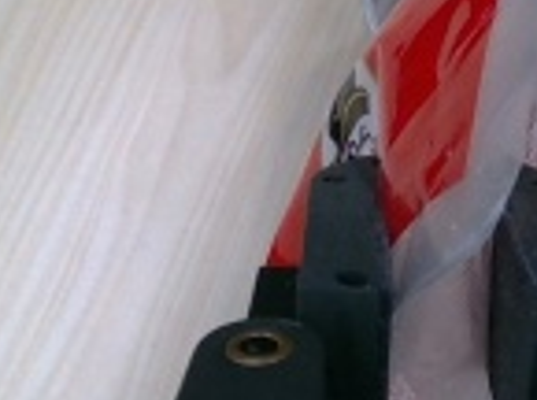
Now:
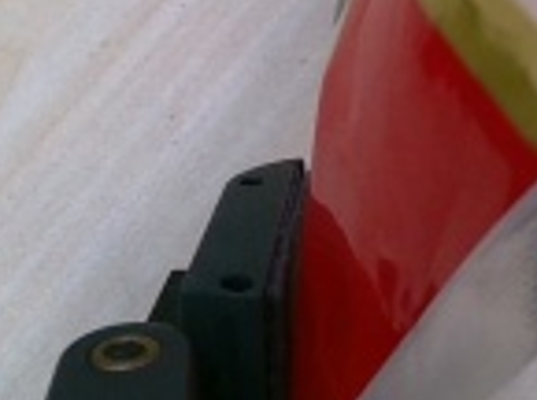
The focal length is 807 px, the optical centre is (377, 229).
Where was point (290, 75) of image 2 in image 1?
out of view
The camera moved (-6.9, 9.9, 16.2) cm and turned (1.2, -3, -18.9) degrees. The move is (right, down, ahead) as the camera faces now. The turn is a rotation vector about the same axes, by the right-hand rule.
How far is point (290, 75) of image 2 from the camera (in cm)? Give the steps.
Match in image 1: out of view, so can't triangulate
Estimated depth ≈ 15.9 cm
